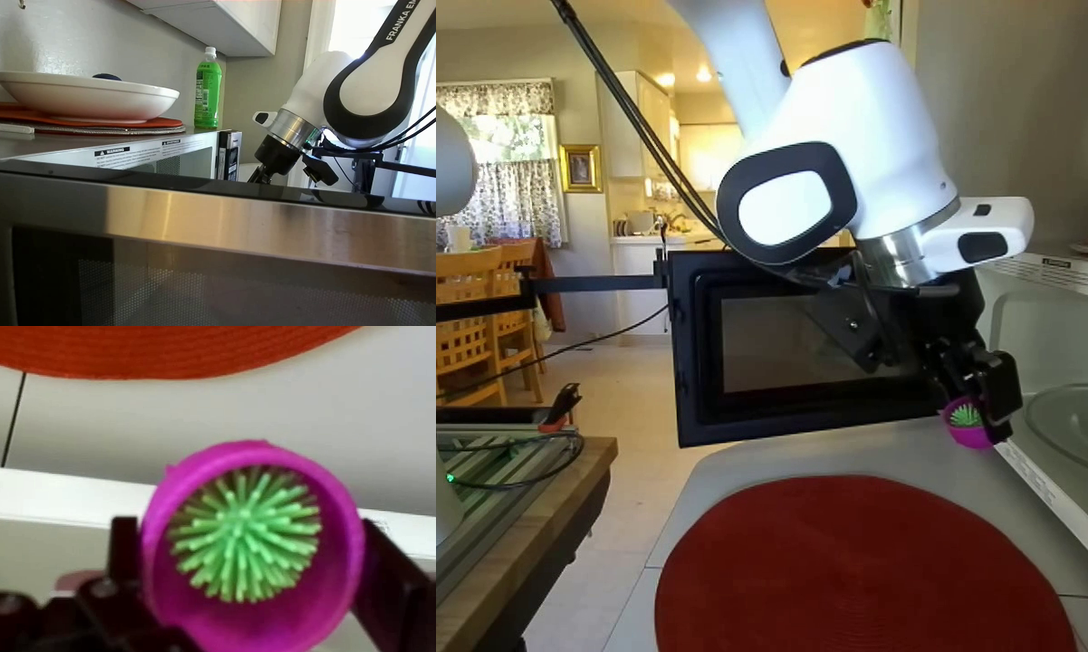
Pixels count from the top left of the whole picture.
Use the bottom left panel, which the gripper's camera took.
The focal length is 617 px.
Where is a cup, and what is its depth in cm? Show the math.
Position in the image: (257, 637)
Opposite edges: (160, 482), (341, 621)
Span in the image = √((341 - 160)² + (621 - 482)²) = 228 px
Real span ≈ 5.8 cm
Depth = focal length · real span / span in the image = 617 · 5.8 / 228 = 15.7 cm
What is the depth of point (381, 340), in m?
0.298
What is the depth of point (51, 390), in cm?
30.8
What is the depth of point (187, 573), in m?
0.167
